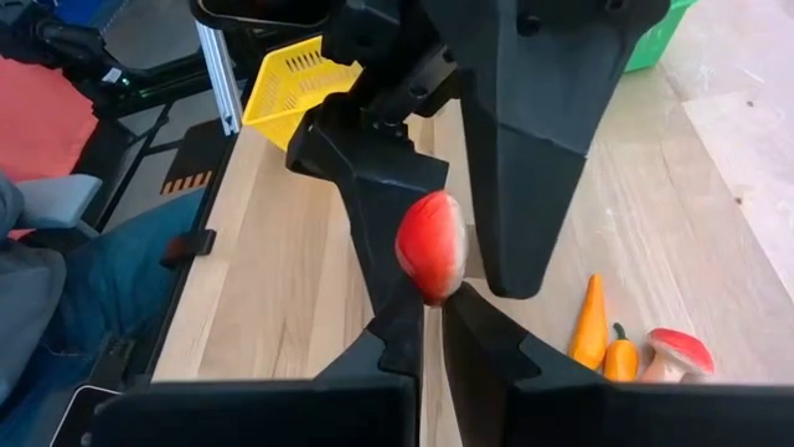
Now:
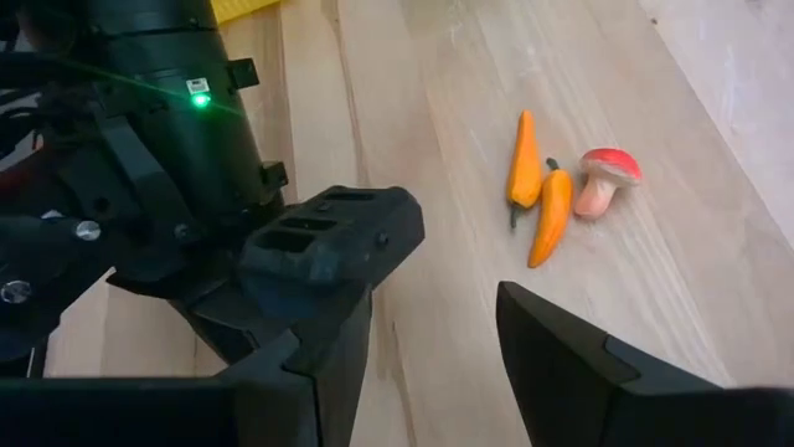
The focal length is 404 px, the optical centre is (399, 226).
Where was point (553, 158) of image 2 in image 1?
[621, 325]
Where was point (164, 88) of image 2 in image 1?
moved
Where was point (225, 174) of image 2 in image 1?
moved
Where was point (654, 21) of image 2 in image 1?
[738, 201]
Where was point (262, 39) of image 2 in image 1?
hidden
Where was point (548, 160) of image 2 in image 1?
[616, 326]
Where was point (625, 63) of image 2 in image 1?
[705, 239]
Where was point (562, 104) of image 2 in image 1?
[635, 270]
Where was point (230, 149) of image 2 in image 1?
moved
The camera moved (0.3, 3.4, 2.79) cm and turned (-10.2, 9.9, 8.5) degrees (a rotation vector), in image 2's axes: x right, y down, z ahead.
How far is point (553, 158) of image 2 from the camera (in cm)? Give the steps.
In image 1: (621, 325)
Lens distortion: small
Without the rotation = (621, 325) rotated by (10.2, -9.9, -8.5) degrees = (540, 221)
Shift in y = 221 - 158 = 63 px
Pixels from centre = 221 - 226 = -5 px
Depth = (focal length × move down - pixels from centre × move ahead) / shift = (404 × 3.4 - (-5) × 2.79) / 63 = (1373.6 - (-13.95)) / 63 = 1387.55 / 63 = 22.0 cm
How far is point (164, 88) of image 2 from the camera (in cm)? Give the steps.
In image 1: it moved, so can't triangulate
Estimated depth ≈ 12.5 cm
